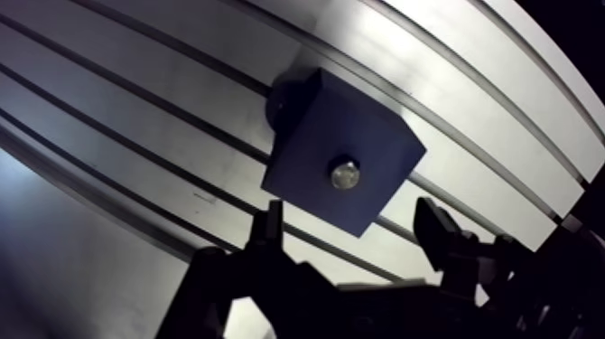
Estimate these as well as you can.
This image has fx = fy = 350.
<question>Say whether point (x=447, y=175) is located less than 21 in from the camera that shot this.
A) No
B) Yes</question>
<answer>B</answer>
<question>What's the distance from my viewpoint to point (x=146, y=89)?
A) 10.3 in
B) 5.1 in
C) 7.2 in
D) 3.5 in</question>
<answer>A</answer>
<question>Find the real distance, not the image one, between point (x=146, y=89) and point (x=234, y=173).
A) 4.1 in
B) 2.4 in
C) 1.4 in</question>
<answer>A</answer>
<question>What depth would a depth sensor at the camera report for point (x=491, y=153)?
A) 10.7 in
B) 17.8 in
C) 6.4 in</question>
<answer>A</answer>
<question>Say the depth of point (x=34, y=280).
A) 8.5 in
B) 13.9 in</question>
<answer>B</answer>
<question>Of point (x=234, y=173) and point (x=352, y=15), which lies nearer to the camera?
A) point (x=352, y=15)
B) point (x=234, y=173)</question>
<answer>A</answer>
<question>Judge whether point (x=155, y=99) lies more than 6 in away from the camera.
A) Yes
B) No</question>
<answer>A</answer>
